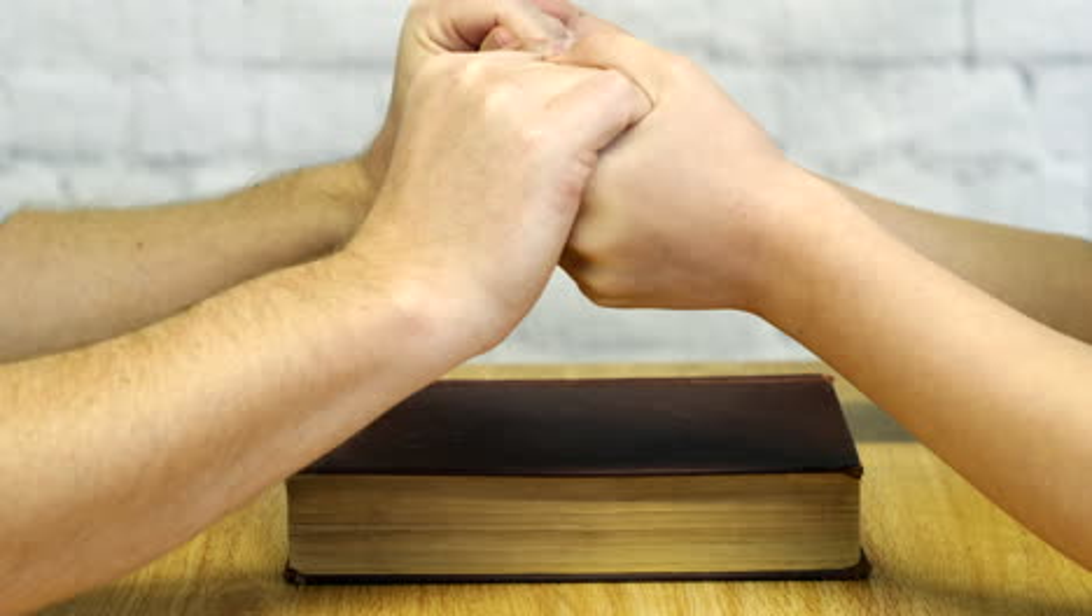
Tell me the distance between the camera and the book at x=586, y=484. 83.4cm.
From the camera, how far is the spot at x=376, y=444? 86.1cm.
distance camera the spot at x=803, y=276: 83.0cm.
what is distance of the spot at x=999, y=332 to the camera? 79.3cm.
